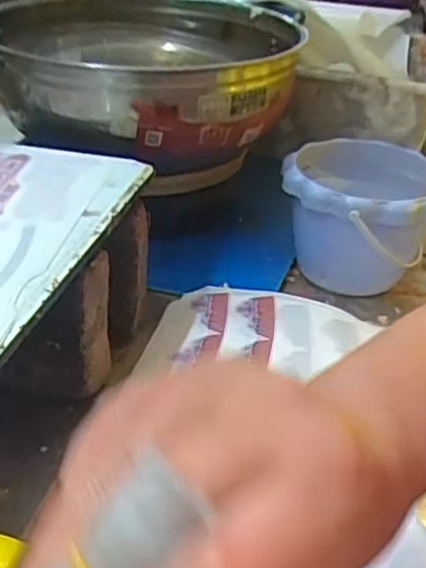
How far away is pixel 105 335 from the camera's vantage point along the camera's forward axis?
1.666 feet

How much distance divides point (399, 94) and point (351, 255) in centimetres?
30.5

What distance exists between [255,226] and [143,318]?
26.3cm

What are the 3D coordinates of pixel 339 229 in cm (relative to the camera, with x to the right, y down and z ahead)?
(11.6, -4.9, 62.2)

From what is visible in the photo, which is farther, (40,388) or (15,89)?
(15,89)

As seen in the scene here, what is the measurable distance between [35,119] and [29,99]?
0.080ft

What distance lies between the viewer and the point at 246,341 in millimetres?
587

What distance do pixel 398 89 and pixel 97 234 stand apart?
532 millimetres

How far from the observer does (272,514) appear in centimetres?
15.7

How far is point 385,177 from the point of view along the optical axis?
29.10 inches

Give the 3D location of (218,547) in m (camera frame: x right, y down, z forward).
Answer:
(0.001, 0.061, 0.150)

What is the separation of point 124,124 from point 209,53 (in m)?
0.39

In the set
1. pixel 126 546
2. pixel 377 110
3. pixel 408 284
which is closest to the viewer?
pixel 126 546

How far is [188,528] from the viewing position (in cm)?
15.0

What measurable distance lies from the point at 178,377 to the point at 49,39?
80.9cm

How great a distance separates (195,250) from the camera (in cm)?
75.9

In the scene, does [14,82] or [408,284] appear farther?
[408,284]

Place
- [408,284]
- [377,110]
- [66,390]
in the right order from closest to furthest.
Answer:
[66,390] < [408,284] < [377,110]

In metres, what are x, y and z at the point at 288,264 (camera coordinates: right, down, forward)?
(0.084, -0.021, 0.741)

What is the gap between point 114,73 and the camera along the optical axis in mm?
567

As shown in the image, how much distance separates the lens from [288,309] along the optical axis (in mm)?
632

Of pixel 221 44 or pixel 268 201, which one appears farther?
pixel 221 44

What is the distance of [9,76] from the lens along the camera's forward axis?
59.0 centimetres
